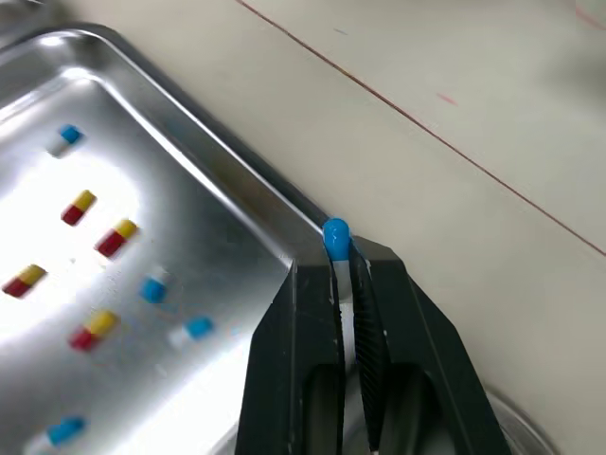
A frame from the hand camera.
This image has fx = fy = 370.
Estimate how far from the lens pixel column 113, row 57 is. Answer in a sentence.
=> Pixel column 113, row 57 has a depth from the camera of 254 mm.
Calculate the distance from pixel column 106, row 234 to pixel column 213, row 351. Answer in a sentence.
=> From pixel column 106, row 234 to pixel column 213, row 351 it is 95 mm.
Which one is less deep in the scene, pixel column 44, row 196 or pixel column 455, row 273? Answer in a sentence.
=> In the depth comparison of pixel column 44, row 196 and pixel column 455, row 273, the closer one is pixel column 455, row 273.
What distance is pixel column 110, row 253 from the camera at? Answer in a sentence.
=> Pixel column 110, row 253 lies at roughly 206 mm from the camera.
